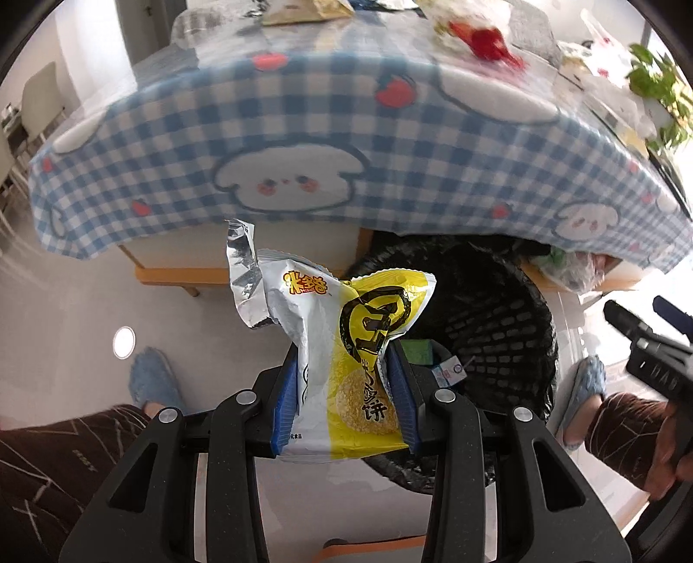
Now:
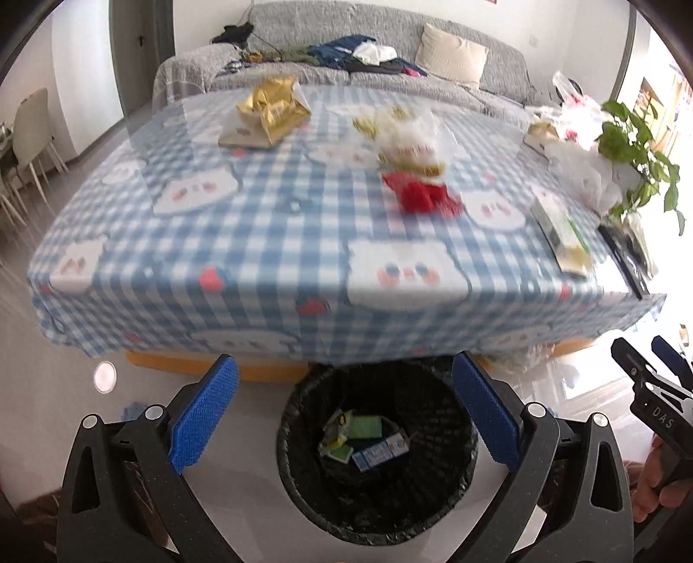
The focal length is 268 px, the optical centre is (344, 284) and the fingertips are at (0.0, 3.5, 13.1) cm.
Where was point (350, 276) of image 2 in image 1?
[440, 64]
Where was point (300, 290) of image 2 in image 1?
[384, 65]
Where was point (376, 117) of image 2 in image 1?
out of view
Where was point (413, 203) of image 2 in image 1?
[481, 47]
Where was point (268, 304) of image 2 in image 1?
[340, 84]
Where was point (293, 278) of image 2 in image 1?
[375, 55]
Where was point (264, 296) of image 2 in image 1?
[338, 70]
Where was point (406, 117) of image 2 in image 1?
out of view
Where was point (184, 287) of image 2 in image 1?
[229, 71]
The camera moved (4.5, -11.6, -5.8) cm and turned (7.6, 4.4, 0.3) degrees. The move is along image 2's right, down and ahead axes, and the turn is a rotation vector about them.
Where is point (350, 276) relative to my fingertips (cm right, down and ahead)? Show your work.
Match in image 1: (440, 64)
Lens distortion: too large to triangulate
Estimated depth ≈ 19.5 cm
Right of the camera = (x - centre x) × depth / focal length = (350 - 344) × 19.5 / 268 = 0.4 cm
Down from the camera = (y - centre y) × depth / focal length = (276 - 284) × 19.5 / 268 = -0.6 cm
Offset = (right, down, depth) - fingertips = (0.4, -0.6, 19.5) - (0.0, 3.5, 13.1) = (0.4, -4.1, 6.4) cm
Would the fingertips close on that exact spot? no
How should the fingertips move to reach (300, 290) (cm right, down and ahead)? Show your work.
Match in image 1: (384, 65)
Lens distortion: too large to triangulate
Estimated depth ≈ 19.0 cm
Right of the camera = (x - centre x) × depth / focal length = (300 - 344) × 19.0 / 268 = -3.1 cm
Down from the camera = (y - centre y) × depth / focal length = (290 - 284) × 19.0 / 268 = 0.4 cm
Offset = (right, down, depth) - fingertips = (-3.1, 0.4, 19.0) - (0.0, 3.5, 13.1) = (-3.1, -3.1, 5.9) cm
Would the fingertips close on that exact spot? no
